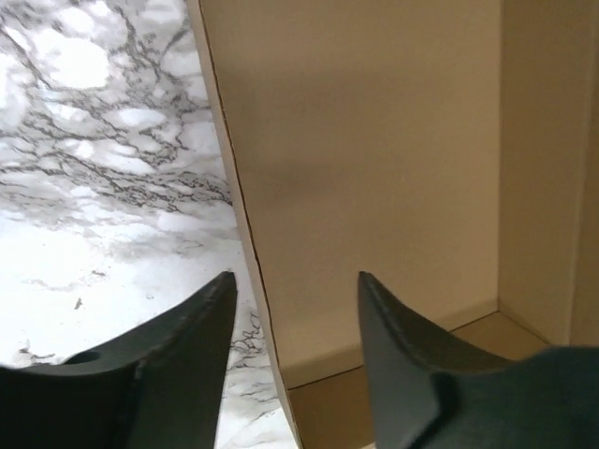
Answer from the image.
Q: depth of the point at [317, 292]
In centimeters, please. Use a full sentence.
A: From the lens, the point at [317, 292] is about 25.2 cm away.
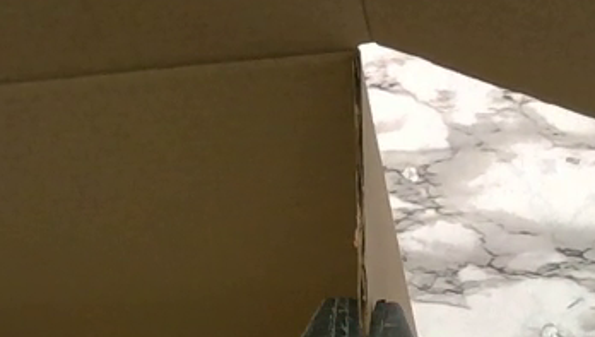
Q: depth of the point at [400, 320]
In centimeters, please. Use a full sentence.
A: From the lens, the point at [400, 320] is about 12.8 cm away.
